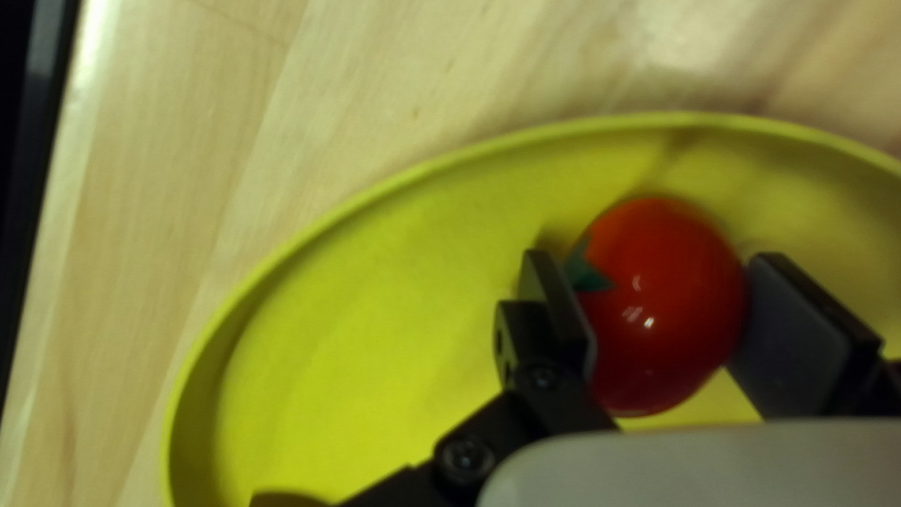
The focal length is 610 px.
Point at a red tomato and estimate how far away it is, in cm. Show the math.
Location: (659, 330)
Endpoints: (639, 198), (683, 401)
Size in pixels = sqrt((683 - 639)**2 + (401 - 198)**2) = 208 px
Real size ~ 5.1 cm
Depth = focal length * real size / size in pixels = 610 * 5.1 / 208 = 15.0 cm
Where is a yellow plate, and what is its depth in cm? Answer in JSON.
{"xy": [347, 381], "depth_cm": 18.8}
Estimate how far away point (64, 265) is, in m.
0.168
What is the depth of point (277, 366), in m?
0.184
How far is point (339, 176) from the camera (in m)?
0.155
